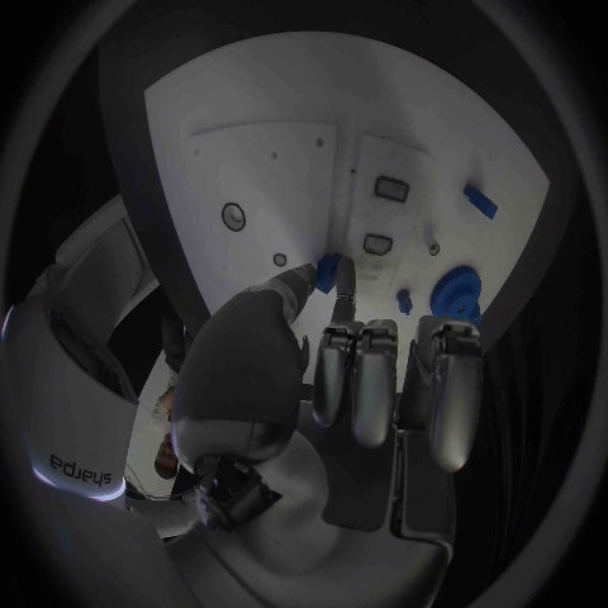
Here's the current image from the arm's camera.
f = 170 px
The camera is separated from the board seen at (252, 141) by 91 mm.
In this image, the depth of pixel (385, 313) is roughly 181 mm.
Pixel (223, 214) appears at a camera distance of 128 mm.
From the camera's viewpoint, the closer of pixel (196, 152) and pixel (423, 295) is pixel (196, 152).
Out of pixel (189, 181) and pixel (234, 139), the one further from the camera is pixel (189, 181).
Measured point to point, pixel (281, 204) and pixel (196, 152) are 77 mm apart.
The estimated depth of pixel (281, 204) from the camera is 118 mm.
